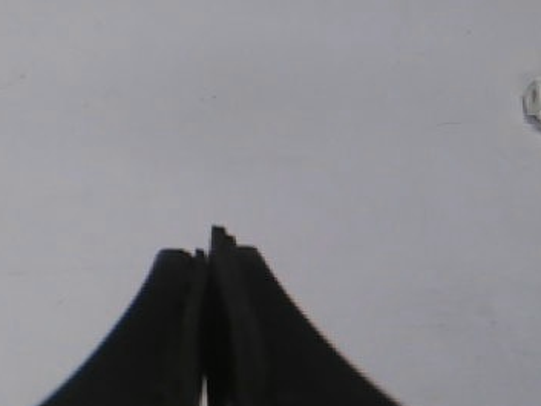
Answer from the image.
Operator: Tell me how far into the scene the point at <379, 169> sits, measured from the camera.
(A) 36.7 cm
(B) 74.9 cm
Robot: (A) 36.7 cm
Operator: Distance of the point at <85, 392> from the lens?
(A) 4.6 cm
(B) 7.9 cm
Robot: (B) 7.9 cm
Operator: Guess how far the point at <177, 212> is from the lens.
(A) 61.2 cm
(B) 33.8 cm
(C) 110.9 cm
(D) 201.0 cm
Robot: (B) 33.8 cm
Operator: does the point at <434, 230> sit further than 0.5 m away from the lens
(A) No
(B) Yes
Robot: (A) No
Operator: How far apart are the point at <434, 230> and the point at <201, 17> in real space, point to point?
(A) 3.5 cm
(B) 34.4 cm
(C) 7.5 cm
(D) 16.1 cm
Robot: (D) 16.1 cm
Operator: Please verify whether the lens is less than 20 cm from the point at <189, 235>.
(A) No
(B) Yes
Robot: (A) No
